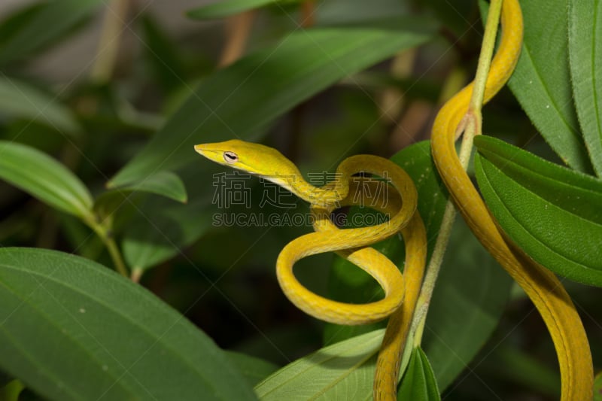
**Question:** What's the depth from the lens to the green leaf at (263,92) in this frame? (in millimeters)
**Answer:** 308 mm.

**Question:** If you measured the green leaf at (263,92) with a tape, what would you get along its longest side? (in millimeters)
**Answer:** 125 mm.

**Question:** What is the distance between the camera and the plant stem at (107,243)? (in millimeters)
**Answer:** 304 mm.

